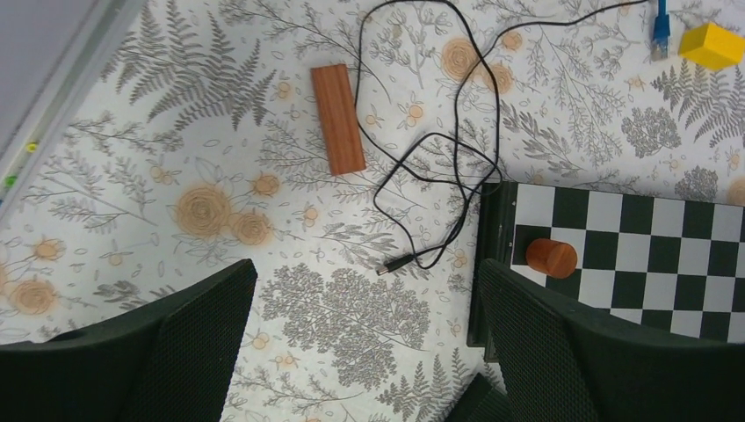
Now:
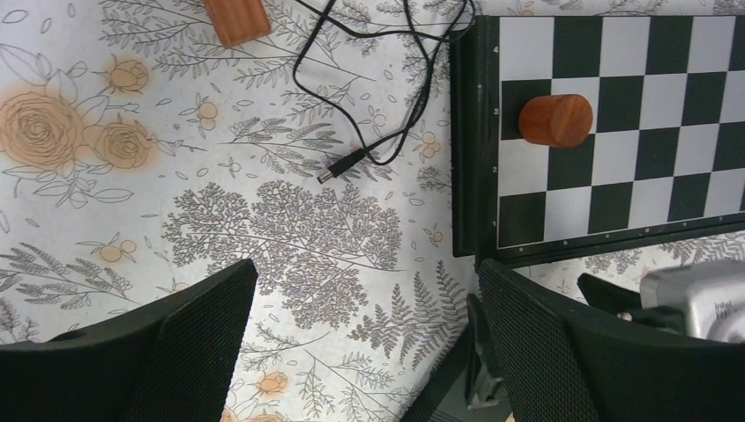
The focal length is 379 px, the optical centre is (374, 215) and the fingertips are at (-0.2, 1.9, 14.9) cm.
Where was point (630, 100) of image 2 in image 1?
[608, 248]
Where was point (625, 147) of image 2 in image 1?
[604, 282]
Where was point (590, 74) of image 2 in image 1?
[579, 227]
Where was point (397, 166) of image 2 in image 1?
[434, 271]
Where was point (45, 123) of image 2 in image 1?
[207, 208]
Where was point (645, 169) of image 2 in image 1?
[619, 300]
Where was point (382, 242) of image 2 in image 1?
[414, 325]
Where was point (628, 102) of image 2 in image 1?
[607, 249]
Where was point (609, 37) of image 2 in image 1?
[593, 204]
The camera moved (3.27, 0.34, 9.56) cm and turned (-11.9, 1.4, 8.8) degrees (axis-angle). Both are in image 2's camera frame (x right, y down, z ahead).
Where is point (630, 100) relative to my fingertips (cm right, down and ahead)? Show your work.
Match in image 1: (608, 248)
Lens distortion: small
With the camera's turn undone = (608, 248) rotated by (11.9, -1.4, -8.8) degrees = (595, 134)
Parallax in x = 595 - 630 = -35 px
Pixels from centre = 595 - 374 = 221 px
Depth = (focal length * move right - pixels from centre * move ahead) / parallax = (379 * 3.27 - 221 * 9.56) / (-35) = (1239.33 - 2112.76) / (-35) = -873.43 / (-35) = 25.0 cm
Right of the camera ≈ 17.2 cm
Down from the camera ≈ -7.6 cm
Offset = (right, down, depth) - fingertips = (17.2, -7.6, 25.0) - (-0.2, 1.9, 14.9) = (17.4, -9.5, 10.1) cm
Would the fingertips close on that exact spot? no
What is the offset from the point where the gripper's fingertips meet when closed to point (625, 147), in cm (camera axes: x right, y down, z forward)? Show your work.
Match in image 1: (604, 282)
Lens distortion: small
With the camera's turn undone = (604, 282) rotated by (11.9, -1.4, -8.8) degrees = (592, 168)
Parallax in x = 592 - 625 = -33 px
Pixels from centre = 592 - 374 = 218 px
Depth = (focal length * move right - pixels from centre * move ahead) / parallax = (379 * 3.27 - 218 * 9.56) / (-33) = (1239.33 - 2084.08) / (-33) = -844.75 / (-33) = 25.6 cm
Right of the camera ≈ 17.2 cm
Down from the camera ≈ -4.6 cm
Offset = (right, down, depth) - fingertips = (17.2, -4.6, 25.6) - (-0.2, 1.9, 14.9) = (17.4, -6.5, 10.7) cm
Would the fingertips close on that exact spot? no
